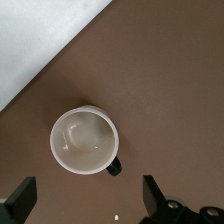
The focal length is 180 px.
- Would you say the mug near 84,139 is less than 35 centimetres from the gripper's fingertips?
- Yes.
